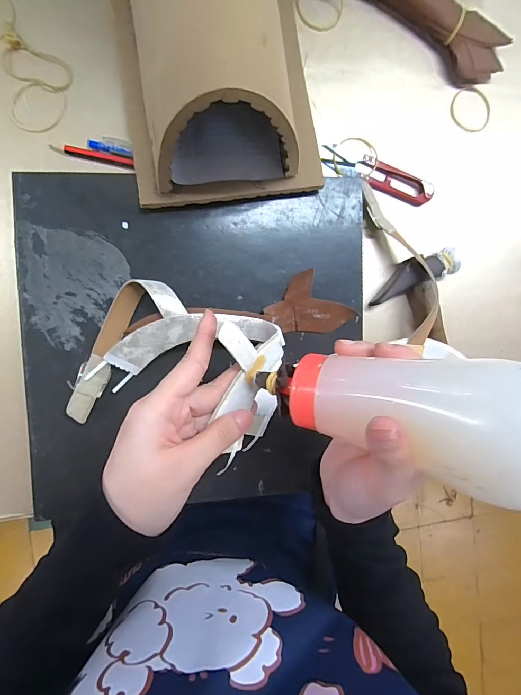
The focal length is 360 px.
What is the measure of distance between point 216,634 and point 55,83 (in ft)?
1.484

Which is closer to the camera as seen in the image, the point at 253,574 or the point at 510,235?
the point at 253,574

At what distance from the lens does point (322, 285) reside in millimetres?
340

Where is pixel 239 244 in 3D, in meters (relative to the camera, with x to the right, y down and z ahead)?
(-0.019, -0.093, 0.327)

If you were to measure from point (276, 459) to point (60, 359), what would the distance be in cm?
21.4

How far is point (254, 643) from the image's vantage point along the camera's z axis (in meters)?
0.230

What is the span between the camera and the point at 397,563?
0.275m

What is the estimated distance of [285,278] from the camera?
0.335 meters

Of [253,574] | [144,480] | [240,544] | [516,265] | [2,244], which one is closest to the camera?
[144,480]

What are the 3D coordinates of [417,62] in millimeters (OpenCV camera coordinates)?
(158, -287, 364)

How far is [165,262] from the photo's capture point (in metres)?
0.320

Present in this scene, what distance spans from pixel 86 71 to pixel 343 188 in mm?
251

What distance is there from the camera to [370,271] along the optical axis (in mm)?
382

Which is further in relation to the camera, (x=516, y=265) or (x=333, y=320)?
(x=516, y=265)

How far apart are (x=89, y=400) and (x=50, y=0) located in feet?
1.125

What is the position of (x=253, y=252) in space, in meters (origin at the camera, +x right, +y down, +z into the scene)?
(-0.007, -0.087, 0.330)

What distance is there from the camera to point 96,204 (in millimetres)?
307

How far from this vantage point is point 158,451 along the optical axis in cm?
20.6

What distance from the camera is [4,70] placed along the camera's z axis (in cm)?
31.0

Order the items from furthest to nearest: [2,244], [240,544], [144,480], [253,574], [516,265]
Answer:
[516,265], [240,544], [2,244], [253,574], [144,480]

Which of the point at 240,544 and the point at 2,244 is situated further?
the point at 240,544

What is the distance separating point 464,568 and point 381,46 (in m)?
1.504

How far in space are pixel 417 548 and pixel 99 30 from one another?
4.750 feet
